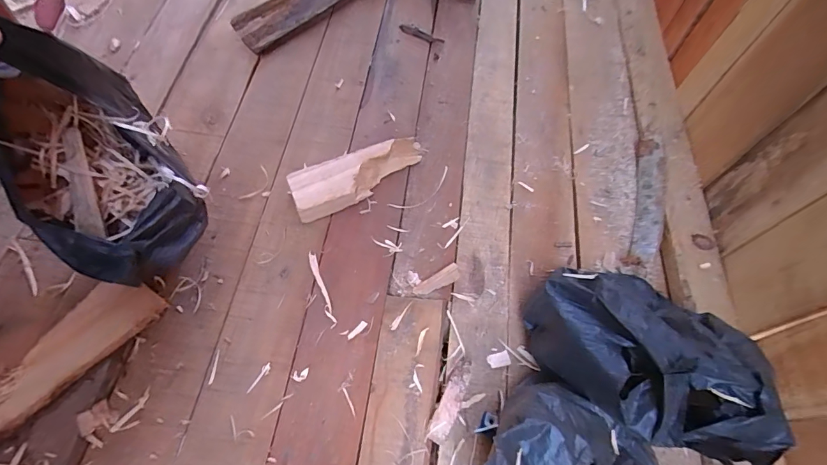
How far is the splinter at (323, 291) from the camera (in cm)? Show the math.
Endpoints: (310, 251), (333, 324)
True span: about 9.0 cm
Span in the image = sqrt((333 - 310)^2 + (324 - 251)^2) = 77 px
Focal length: about 410 px
Distance = focal length * true span / span in the image = 410 * 9.0 / 77 = 47.9 cm
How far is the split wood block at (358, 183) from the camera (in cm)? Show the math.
Endpoints: (293, 200), (423, 152)
True span: about 18.1 cm
Span in the image = sqrt((423 - 293)^2 + (200 - 152)^2) = 139 px
Distance = focal length * true span / span in the image = 410 * 18.1 / 139 = 53.4 cm
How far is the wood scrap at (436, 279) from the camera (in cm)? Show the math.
Endpoints: (414, 294), (458, 268)
True span: about 6.2 cm
Span in the image = sqrt((458 - 414)^2 + (294 - 268)^2) = 51 px
Distance = focal length * true span / span in the image = 410 * 6.2 / 51 = 49.8 cm
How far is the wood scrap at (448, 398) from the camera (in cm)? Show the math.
Endpoints: (468, 361), (433, 442)
True span: about 9.1 cm
Span in the image = sqrt((468 - 433)^2 + (442 - 361)^2) = 88 px
Distance = focal length * true span / span in the image = 410 * 9.1 / 88 = 42.4 cm
